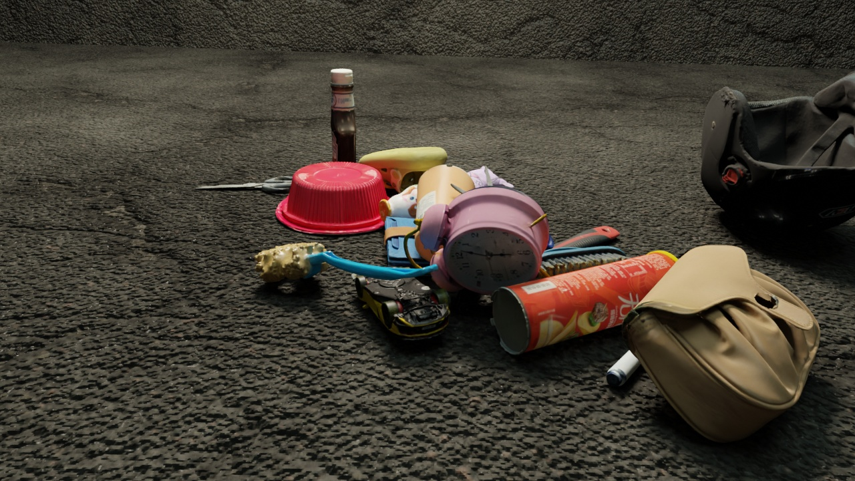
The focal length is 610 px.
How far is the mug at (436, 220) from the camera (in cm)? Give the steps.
Edges: (463, 169), (416, 248)
True span parallel to the image plane ~ 11.5 cm
Span in pixels = sqrt((463 - 416)**2 + (248 - 169)**2) = 92 px
Distance from the camera = focal length * true span / span in pixels = 610 * 11.5 / 92 = 76.2 cm
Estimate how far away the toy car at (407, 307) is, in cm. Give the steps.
Edges: (356, 294), (449, 299)
True span parallel to the image plane ~ 10.1 cm
Span in pixels = sqrt((449 - 356)**2 + (299 - 294)**2) = 93 px
Distance from the camera = focal length * true span / span in pixels = 610 * 10.1 / 93 = 66.2 cm
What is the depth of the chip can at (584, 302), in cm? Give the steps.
Edges: (491, 305), (677, 259)
True span parallel to the image plane ~ 20.3 cm
Span in pixels = sqrt((677 - 491)**2 + (305 - 259)**2) = 192 px
Distance from the camera = focal length * true span / span in pixels = 610 * 20.3 / 192 = 64.5 cm
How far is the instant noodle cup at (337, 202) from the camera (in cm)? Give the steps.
Edges: (285, 198), (387, 197)
True span parallel to the image plane ~ 15.7 cm
Span in pixels = sqrt((387 - 285)**2 + (198 - 197)**2) = 102 px
Distance from the camera = focal length * true span / span in pixels = 610 * 15.7 / 102 = 93.9 cm
